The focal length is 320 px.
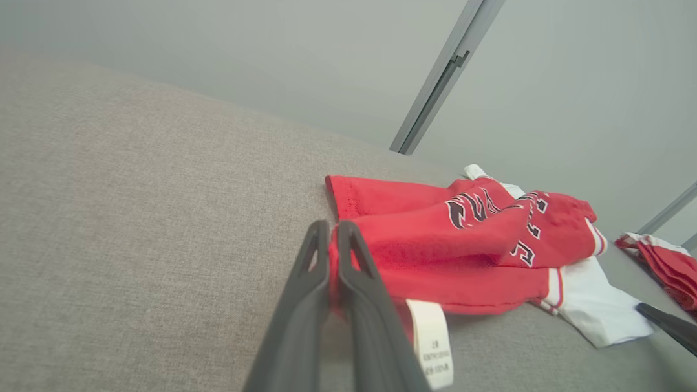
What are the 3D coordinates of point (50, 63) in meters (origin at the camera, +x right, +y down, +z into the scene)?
(-0.298, -0.133, 0.302)

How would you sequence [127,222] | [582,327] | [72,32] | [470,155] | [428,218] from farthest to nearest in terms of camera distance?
[470,155] → [72,32] → [582,327] → [428,218] → [127,222]

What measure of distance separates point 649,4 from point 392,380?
95.6cm

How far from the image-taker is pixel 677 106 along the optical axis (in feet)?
2.67

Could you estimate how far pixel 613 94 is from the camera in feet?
2.52

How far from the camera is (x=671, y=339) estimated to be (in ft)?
1.06

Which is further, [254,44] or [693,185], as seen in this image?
[693,185]

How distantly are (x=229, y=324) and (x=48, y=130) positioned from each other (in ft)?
0.66

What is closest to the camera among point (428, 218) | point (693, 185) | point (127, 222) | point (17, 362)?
point (17, 362)

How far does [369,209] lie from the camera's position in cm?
26.3

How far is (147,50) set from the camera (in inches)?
21.94

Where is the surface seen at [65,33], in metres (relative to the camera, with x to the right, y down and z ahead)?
(-0.481, -0.277, 0.517)

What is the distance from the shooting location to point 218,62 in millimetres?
590

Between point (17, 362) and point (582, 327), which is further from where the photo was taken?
point (582, 327)

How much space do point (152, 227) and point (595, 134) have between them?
3.338 ft

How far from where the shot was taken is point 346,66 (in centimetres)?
63.6

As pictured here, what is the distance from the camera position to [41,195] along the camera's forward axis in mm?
174

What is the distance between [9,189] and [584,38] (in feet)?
3.02

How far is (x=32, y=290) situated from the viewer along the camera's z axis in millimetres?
135

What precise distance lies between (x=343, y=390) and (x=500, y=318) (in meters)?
0.14

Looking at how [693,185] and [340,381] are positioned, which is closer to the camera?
[340,381]

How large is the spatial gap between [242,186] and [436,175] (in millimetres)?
258

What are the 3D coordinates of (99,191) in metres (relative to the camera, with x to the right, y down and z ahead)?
(-0.155, -0.003, 0.191)
